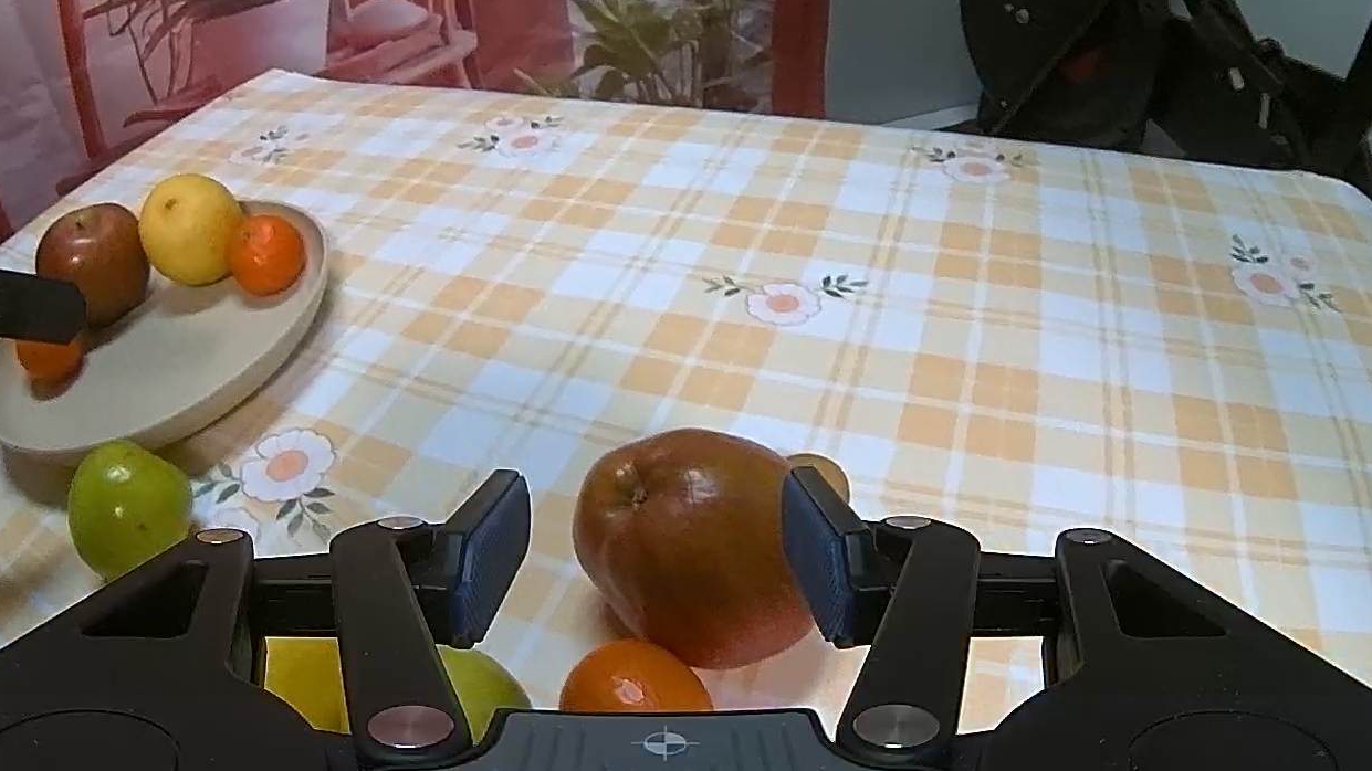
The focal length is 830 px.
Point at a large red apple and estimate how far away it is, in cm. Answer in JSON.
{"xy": [693, 547], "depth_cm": 18.3}
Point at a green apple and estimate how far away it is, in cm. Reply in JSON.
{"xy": [128, 506], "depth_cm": 22.6}
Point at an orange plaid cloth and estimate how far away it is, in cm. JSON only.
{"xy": [914, 315], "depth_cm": 33.1}
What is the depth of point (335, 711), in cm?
16.1
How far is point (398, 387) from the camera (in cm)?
32.2
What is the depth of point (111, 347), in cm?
35.2
